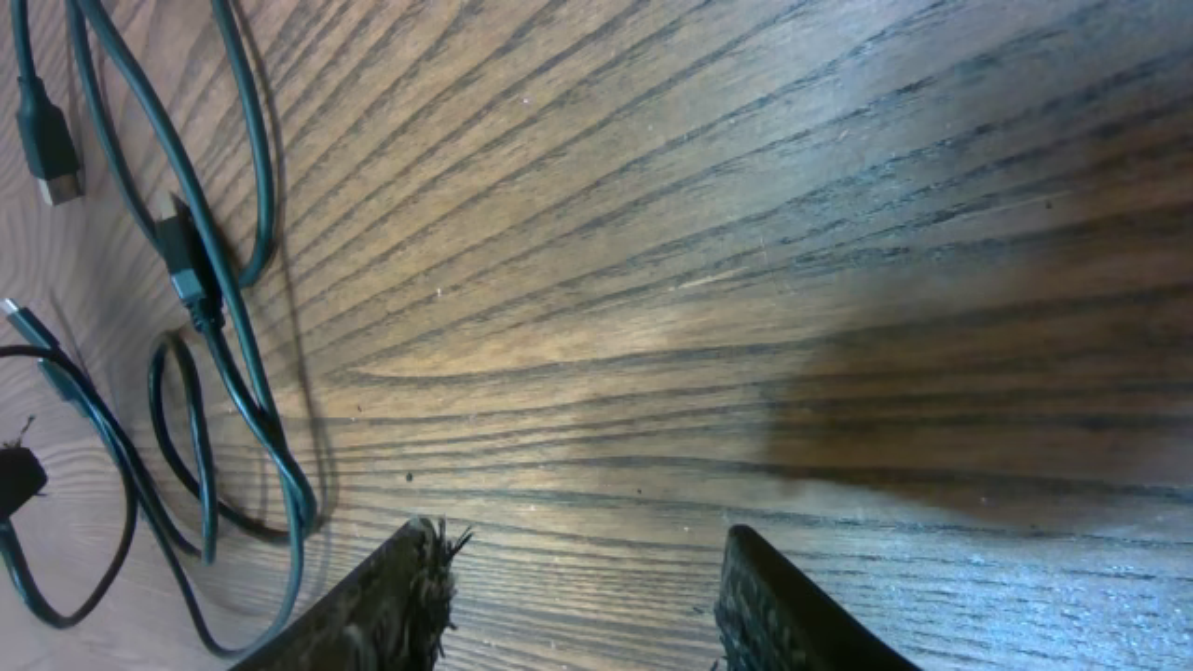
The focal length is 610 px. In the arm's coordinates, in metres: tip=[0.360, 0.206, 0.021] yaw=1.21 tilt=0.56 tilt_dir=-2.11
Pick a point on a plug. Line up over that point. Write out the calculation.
Plug: at (51, 157)
Going straight down, the gripper lands at: (673, 465)
Offset right in the picture ≈ -0.258 m
Offset up in the picture ≈ 0.051 m
Picture right, in the arm's axes = (cos(yaw), sin(yaw)) = (cos(1.21), sin(1.21)) = (0.353, 0.936)
Picture up, in the arm's axes = (-sin(yaw), cos(yaw)) = (-0.936, 0.353)
Move = offset right * picture right + offset up * picture up = -0.258 * (0.353, 0.936) + 0.051 * (-0.936, 0.353) = (-0.139, -0.223) m
Target = tip + move = (0.360, 0.206) + (-0.139, -0.223) = (0.221, -0.017) m
Distance to move = sqrt((-0.139)^2 + (-0.223)^2) = 0.263 m
Lined up to begin with (within 0.02 m)? 0.263 >= 0.02, so no
